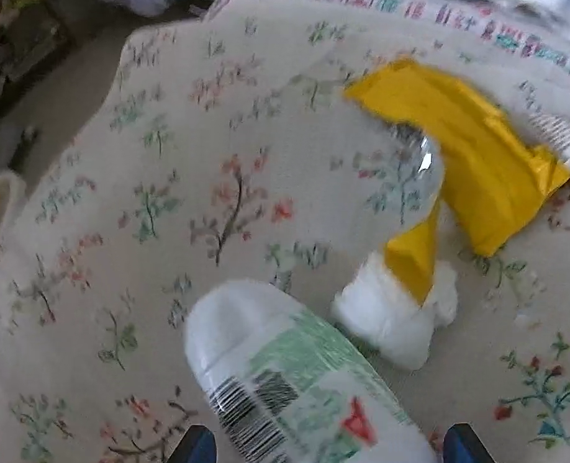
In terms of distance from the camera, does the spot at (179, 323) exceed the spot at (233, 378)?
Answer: yes
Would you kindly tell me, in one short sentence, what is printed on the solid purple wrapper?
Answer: I don't see a purple wrapper; the wrapper in view is yellow with a silvery inside.
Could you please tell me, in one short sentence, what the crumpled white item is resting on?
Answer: It is resting on a pale cloth with a floral pattern.
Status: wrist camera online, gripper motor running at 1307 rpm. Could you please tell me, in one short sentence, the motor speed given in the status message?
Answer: The gripper motor speed is 1307 rpm.
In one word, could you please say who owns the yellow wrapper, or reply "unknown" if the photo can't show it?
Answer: Unknown
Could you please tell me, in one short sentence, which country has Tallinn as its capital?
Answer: Tallinn is the capital of Estonia.
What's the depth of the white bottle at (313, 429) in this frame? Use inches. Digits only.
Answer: 3.6
